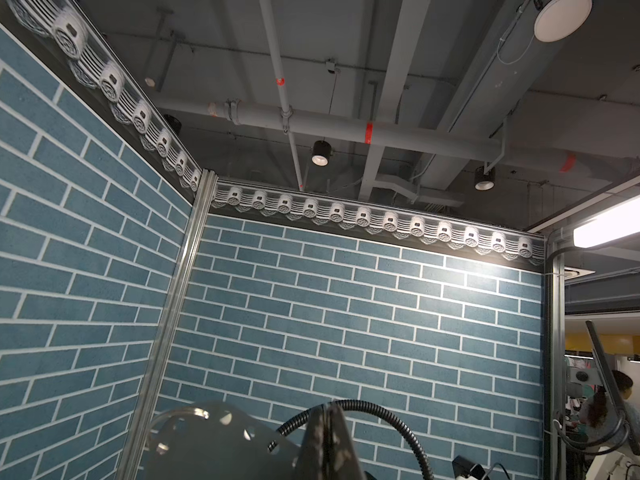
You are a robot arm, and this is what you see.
Q1. How much distance separates the camera from the surface at (584, 142)? Roughly is fine.
A1. 263cm

Q2. Roughly how far is the surface at (439, 264) from the surface at (584, 142) in the actual scene? Roughly is fine.
A2. 304cm

Q3. Which is the closer of the two, the surface at (315, 454) or the surface at (67, 364)?
A3. The surface at (315, 454)

Q4. So is the surface at (498, 361) further from the camera than 100cm, would you say? Return a boolean.
A4. False

Q5. Please tell me the depth of the surface at (439, 264) as seen from the camera. Roughly is fine.
A5. 75cm

